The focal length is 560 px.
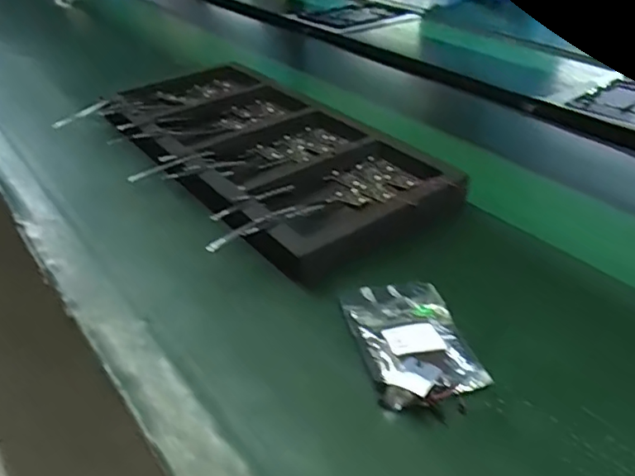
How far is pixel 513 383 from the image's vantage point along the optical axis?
398 millimetres

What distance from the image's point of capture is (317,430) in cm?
37.3

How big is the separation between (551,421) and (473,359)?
66mm

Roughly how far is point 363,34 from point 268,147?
74.5 cm

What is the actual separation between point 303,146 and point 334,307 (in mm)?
302

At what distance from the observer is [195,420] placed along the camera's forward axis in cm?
37.1

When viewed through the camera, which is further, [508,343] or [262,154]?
[262,154]

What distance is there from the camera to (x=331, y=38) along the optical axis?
141.7cm

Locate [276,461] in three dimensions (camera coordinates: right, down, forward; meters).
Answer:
(-0.025, 0.139, 0.350)

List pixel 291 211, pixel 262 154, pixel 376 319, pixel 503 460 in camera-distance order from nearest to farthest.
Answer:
pixel 503 460, pixel 376 319, pixel 291 211, pixel 262 154

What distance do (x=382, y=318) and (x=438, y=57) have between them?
1.62 metres

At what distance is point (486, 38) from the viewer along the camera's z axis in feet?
6.20

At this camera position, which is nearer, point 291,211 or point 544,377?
point 544,377

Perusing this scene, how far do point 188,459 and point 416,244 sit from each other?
32.0 cm

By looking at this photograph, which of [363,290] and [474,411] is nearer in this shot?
[474,411]

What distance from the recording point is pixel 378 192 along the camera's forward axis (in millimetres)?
607

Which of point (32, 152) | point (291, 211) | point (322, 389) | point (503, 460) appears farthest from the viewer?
point (32, 152)

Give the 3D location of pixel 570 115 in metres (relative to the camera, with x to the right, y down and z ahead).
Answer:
(0.388, -0.189, 0.865)

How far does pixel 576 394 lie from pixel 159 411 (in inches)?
11.22

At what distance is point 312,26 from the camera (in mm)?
1376

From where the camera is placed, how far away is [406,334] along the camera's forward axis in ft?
1.41

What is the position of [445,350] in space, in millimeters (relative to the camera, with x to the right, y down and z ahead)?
(95, 83, 416)

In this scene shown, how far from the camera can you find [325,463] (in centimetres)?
35.4
